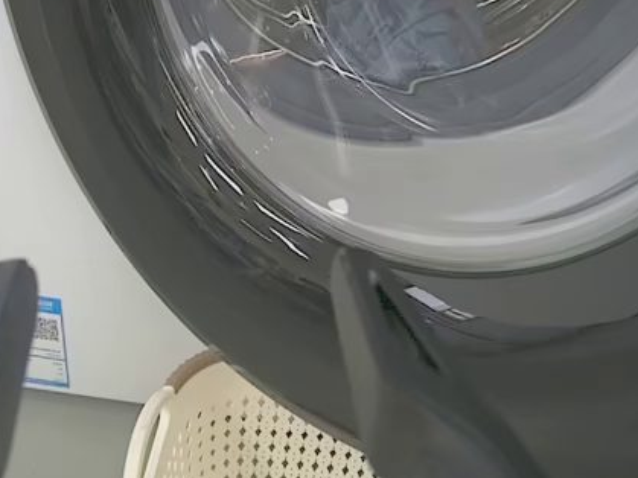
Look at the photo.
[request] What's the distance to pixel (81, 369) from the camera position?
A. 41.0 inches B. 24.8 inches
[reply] B.
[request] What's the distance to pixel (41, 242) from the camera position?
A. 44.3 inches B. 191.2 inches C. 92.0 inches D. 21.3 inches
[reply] D.
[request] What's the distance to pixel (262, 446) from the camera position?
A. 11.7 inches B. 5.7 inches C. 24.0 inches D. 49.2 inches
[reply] C.
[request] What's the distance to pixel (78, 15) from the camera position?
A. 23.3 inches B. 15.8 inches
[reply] B.
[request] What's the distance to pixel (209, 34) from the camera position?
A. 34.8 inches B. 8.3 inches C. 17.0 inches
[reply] C.
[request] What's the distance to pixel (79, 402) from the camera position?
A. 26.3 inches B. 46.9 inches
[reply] A.
